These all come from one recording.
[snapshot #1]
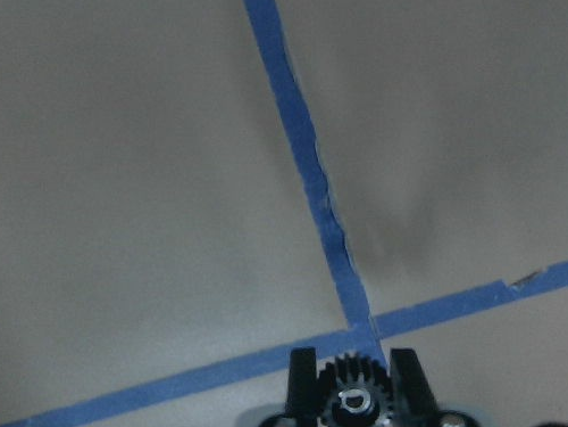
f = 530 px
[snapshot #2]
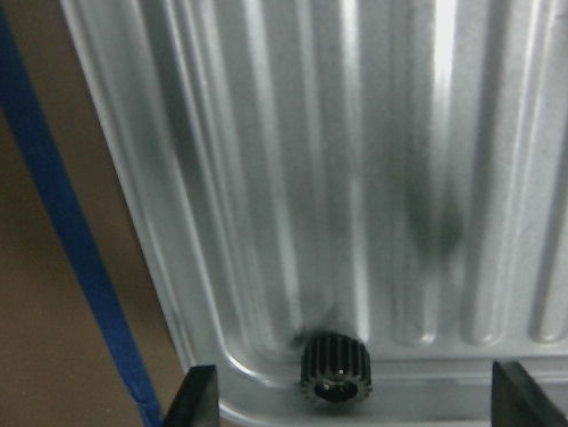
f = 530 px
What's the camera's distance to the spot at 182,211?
0.143 meters

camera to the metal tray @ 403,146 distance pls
0.126 meters

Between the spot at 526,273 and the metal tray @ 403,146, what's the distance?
0.054 meters

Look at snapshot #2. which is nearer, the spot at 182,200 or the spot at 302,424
the spot at 182,200

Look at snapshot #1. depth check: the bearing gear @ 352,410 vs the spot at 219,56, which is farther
the spot at 219,56

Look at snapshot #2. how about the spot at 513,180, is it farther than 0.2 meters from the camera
no

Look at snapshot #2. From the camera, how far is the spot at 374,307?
0.157 meters

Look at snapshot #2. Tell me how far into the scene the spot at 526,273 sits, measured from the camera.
0.145 meters

